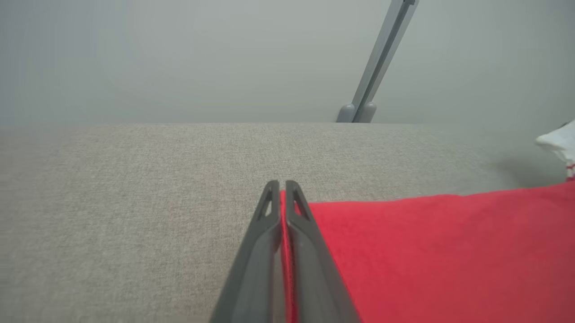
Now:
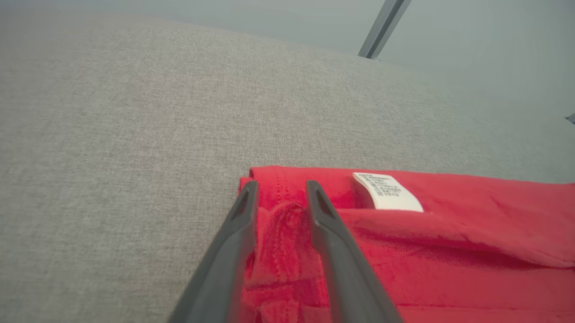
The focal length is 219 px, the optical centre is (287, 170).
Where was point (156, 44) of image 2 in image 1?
[127, 189]
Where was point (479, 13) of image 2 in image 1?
[465, 48]
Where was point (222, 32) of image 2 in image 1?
[209, 143]
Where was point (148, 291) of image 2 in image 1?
out of view
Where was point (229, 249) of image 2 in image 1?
on the gripper
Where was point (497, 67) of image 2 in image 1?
[488, 93]
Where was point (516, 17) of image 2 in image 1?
[500, 45]
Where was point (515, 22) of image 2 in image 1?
[500, 50]
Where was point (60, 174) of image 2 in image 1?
out of view
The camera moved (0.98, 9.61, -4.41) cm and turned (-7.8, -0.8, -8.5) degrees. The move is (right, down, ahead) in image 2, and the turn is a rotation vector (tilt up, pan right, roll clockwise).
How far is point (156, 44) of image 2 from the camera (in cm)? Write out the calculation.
In image 1: (127, 189)
Lens distortion: small
Corrected for the turn = (127, 189) rotated by (7.8, 0.8, 8.5) degrees = (132, 136)
Shift in y = 136 - 44 = 92 px
Pixels from centre = 136 - 170 = -34 px
Depth = (focal length * move down - pixels from centre * move ahead) / shift = (219 * 9.61 - (-34) * (-4.41)) / 92 = (2104.59 - 149.94) / 92 = 1954.65 / 92 = 21.2 cm
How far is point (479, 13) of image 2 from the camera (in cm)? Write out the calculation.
In image 1: (465, 48)
Lens distortion: too large to triangulate
Depth ~ 53.0 cm
